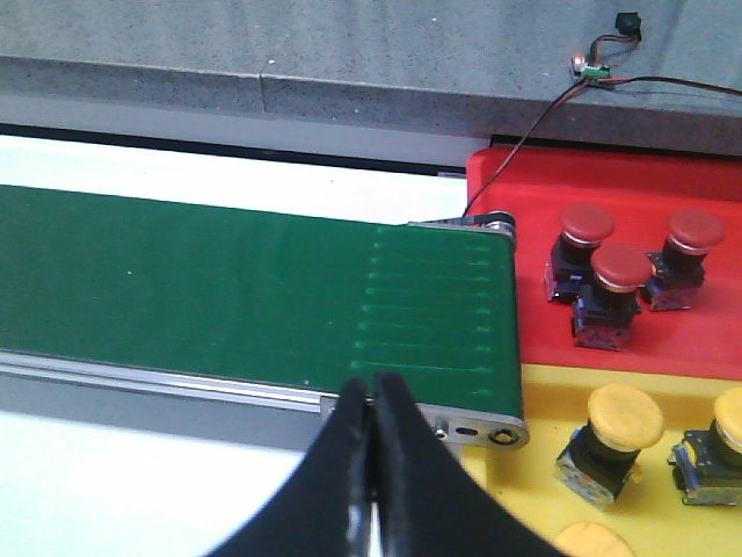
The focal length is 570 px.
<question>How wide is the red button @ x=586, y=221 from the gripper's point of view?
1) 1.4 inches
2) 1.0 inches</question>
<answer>1</answer>
